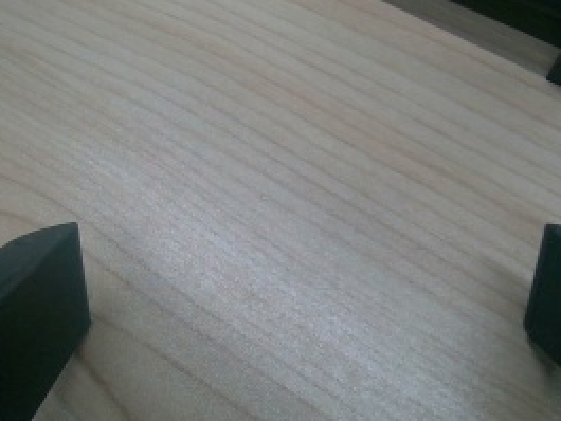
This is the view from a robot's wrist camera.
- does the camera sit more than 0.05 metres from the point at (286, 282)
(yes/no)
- Yes
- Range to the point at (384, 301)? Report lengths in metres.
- The camera is 0.085 metres from the point at (384, 301).
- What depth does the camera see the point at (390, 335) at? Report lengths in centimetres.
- Maybe 8.2 centimetres.
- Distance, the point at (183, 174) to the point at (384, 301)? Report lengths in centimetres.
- I'd say 4.8 centimetres.
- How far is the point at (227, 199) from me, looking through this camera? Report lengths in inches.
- I'd say 3.7 inches.
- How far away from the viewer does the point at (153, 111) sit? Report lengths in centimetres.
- The camera is 10.4 centimetres from the point at (153, 111).
